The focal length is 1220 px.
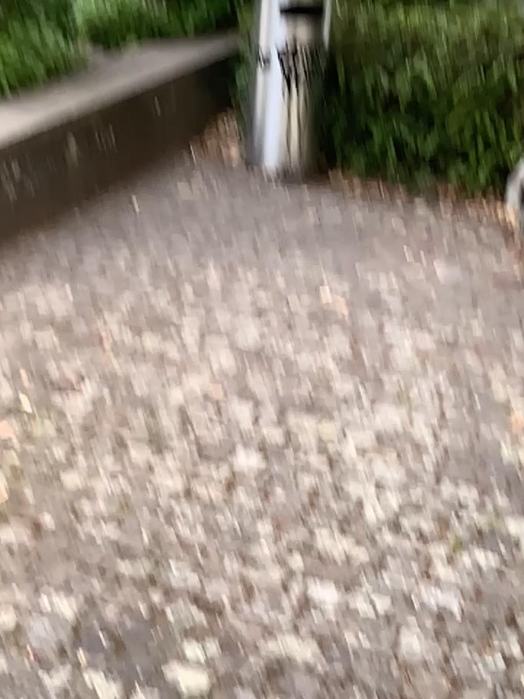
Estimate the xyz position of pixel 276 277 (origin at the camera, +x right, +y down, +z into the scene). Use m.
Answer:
(0.05, -0.26, 4.48)

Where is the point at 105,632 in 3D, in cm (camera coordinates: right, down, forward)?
(-31, 56, 239)

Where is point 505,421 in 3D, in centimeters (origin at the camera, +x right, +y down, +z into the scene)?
(68, 20, 349)

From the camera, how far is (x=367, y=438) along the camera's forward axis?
10.9 ft

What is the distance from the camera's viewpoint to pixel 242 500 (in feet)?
9.61

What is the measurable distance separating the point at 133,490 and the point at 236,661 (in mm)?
706

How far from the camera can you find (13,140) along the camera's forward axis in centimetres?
449

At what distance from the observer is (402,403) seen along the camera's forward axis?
3.54 metres

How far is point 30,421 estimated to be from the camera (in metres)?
3.26

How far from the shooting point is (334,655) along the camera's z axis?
238 cm

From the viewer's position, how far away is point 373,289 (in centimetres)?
444

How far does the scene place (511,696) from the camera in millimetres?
2323

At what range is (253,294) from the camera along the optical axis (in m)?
4.29
